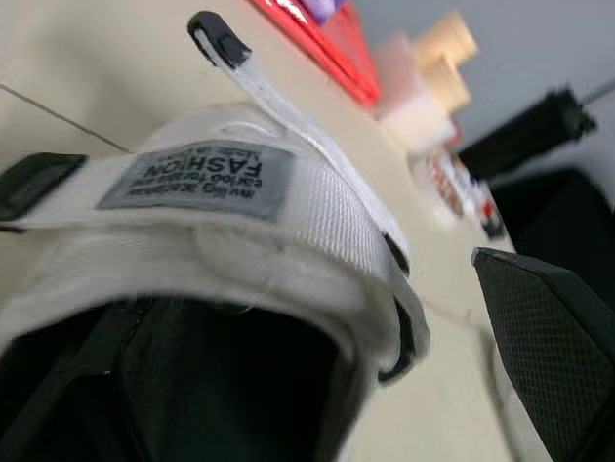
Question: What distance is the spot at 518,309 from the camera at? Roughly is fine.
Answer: From the viewpoint of this photo, the spot at 518,309 is 8 centimetres away.

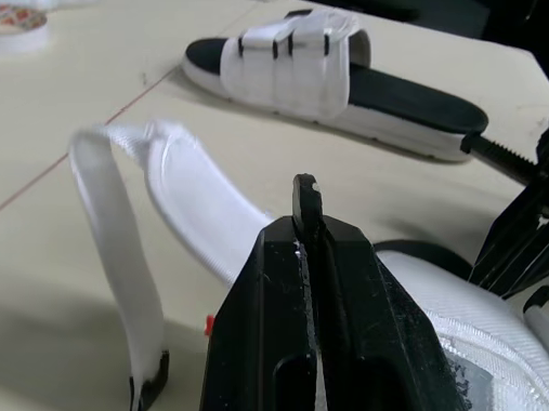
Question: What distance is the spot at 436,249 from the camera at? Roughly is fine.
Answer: From the viewpoint of this photo, the spot at 436,249 is 25 centimetres away.

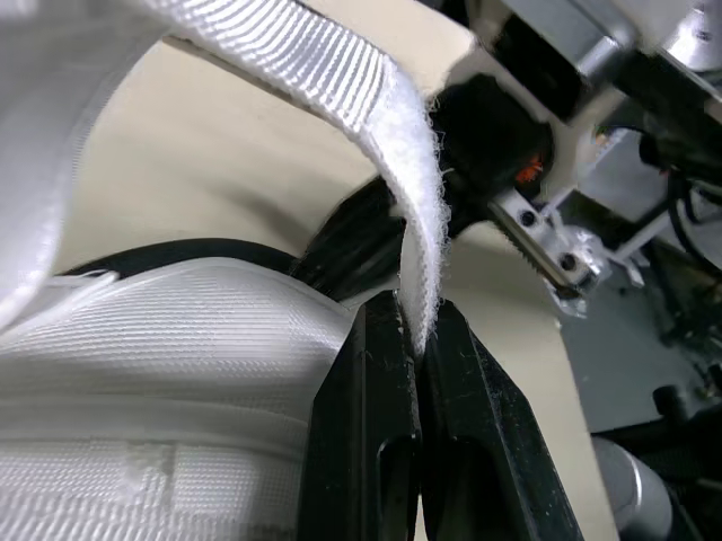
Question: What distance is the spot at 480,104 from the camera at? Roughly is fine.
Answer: From the viewpoint of this photo, the spot at 480,104 is 14 centimetres away.

